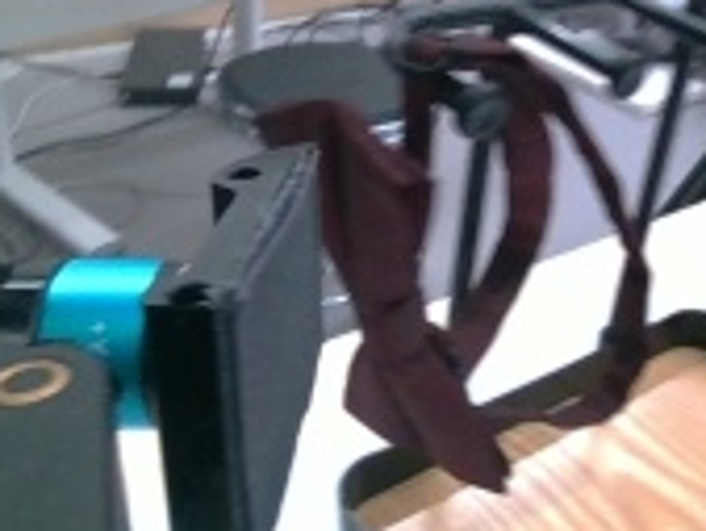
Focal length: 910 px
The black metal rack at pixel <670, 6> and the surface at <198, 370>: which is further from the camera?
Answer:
The black metal rack at pixel <670, 6>
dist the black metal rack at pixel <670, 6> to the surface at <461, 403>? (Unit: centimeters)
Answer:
13.3 cm
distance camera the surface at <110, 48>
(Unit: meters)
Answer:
2.533 m
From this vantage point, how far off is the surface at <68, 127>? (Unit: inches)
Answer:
82.9 in
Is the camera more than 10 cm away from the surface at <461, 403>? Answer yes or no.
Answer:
Yes
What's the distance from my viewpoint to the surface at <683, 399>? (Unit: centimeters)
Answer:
37.9 cm
